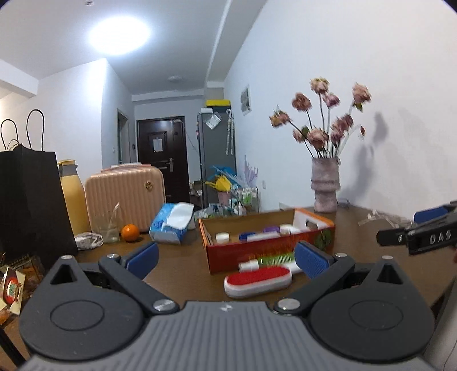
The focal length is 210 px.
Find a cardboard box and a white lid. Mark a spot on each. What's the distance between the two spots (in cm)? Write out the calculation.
Cardboard box: at (224, 258), depth ≈ 44.4 cm
White lid: at (253, 264), depth ≈ 43.2 cm
Difference in the image plane ≈ 6.2 cm
Depth difference = 44.4 - 43.2 = 1.2 cm
Distance = √(difference in the image plane² + depth difference²) = √(6.2² + 1.2²) = 6.3 cm
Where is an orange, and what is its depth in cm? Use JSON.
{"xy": [130, 232], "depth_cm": 65.0}
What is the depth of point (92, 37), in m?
1.751
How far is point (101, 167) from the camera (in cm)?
256.7
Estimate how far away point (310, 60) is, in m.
1.115
